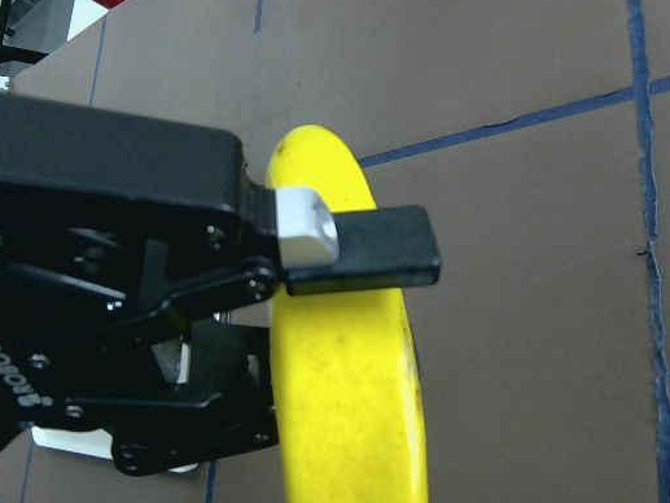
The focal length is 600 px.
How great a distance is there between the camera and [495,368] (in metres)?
0.429

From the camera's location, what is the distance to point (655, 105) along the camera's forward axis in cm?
40.3

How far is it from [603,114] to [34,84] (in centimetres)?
109.3

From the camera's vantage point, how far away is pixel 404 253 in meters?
0.147

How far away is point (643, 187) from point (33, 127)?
37.6cm

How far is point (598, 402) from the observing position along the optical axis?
0.382 meters

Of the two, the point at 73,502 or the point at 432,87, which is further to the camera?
the point at 73,502

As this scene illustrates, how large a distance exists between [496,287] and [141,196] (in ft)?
1.174

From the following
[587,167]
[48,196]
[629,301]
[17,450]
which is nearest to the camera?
[48,196]

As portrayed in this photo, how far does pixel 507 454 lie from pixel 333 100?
14.30 inches

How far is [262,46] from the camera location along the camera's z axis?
27.44 inches

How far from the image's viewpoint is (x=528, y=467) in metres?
0.400

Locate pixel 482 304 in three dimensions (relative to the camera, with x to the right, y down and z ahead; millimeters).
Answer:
(108, 39, 447)

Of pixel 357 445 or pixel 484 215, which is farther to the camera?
pixel 484 215

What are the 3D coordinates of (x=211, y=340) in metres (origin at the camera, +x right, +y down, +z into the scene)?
(-0.040, 0.029, 0.194)

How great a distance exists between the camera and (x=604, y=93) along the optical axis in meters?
0.426

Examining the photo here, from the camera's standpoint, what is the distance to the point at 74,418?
0.175 meters

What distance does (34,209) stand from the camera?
12.4 cm

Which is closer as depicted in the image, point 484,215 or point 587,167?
point 587,167

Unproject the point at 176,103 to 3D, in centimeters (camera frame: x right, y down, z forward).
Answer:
(-21.1, -19.8, 79.0)

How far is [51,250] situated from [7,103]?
3.4cm

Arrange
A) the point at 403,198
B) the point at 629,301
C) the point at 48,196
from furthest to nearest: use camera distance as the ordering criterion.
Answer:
the point at 403,198 → the point at 629,301 → the point at 48,196

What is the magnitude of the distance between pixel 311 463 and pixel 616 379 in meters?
0.301
